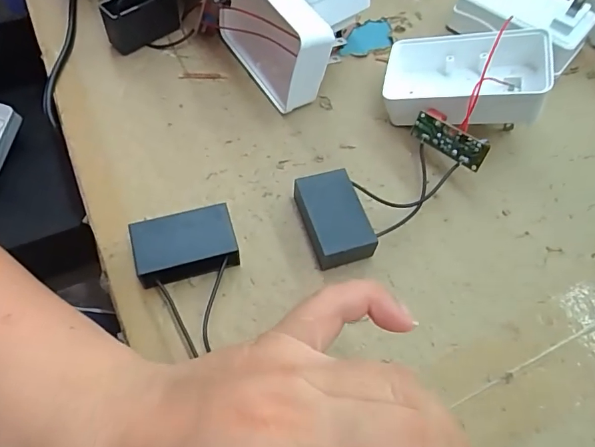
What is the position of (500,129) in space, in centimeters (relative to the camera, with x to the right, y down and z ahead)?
(13.1, -6.0, 28.6)

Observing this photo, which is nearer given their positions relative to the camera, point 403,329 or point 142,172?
point 403,329

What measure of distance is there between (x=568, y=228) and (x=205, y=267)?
0.200m

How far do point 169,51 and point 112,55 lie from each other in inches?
1.49

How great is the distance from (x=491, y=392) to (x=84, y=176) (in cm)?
23.7

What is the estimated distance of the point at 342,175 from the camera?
0.240 metres

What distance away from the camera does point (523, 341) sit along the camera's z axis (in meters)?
0.215

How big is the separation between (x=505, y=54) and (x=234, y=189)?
18.5 cm

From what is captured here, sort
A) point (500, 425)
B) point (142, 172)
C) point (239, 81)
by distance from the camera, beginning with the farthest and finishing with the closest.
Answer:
point (239, 81) → point (142, 172) → point (500, 425)

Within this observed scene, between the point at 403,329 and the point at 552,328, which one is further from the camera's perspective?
the point at 552,328

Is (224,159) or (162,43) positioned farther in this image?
(162,43)

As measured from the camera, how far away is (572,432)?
0.641ft

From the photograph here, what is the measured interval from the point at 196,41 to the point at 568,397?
0.998 ft

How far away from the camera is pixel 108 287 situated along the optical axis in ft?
0.728

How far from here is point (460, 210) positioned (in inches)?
9.88

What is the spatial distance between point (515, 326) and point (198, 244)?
0.523 ft

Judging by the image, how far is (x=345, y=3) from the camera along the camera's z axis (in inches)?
11.12

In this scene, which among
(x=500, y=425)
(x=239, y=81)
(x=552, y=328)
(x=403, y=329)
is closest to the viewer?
(x=403, y=329)

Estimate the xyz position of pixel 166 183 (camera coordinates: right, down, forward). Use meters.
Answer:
(-0.074, -0.022, 0.252)

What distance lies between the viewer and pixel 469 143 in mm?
240

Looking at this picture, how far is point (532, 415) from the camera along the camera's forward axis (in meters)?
0.198

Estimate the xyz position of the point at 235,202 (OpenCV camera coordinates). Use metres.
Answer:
(-0.035, -0.012, 0.248)

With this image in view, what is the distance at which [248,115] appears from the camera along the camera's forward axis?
27.9 cm
